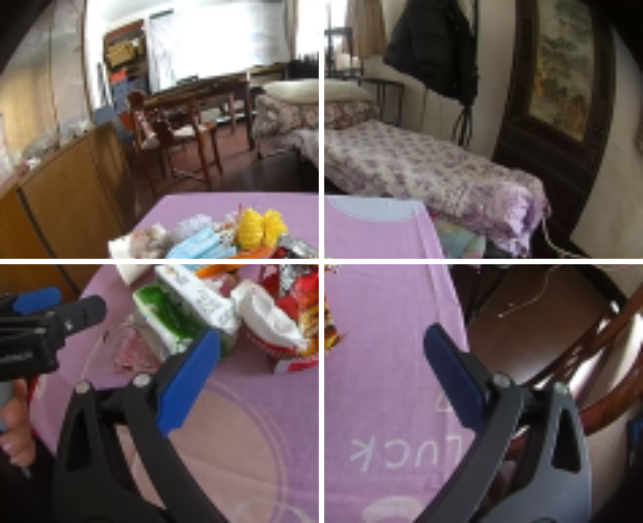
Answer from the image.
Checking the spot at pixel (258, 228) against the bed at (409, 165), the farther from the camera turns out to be the bed at (409, 165).
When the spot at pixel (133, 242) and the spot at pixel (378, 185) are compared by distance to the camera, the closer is the spot at pixel (133, 242).
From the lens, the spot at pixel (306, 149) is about 114.4 centimetres away.
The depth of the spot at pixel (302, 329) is 18.5 centimetres.
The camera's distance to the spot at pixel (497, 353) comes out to 66.9 centimetres.
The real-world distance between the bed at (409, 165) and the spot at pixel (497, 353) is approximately 76.6 centimetres.
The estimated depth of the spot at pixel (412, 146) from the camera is 118.4 centimetres.
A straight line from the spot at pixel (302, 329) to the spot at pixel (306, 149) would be 112.9 centimetres long.
